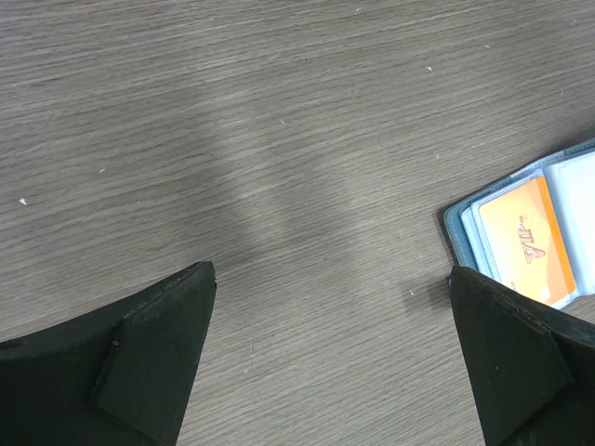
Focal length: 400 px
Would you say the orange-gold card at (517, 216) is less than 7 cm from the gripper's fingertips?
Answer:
nope
